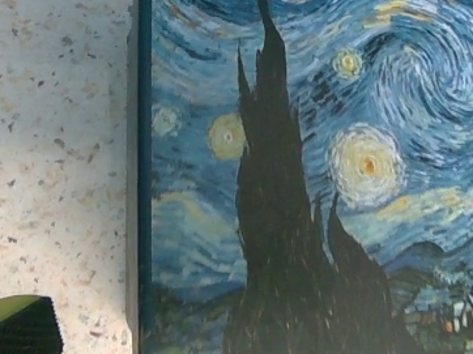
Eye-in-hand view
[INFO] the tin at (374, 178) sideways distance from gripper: right by 2 centimeters
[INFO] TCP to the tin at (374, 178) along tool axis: 5 centimeters
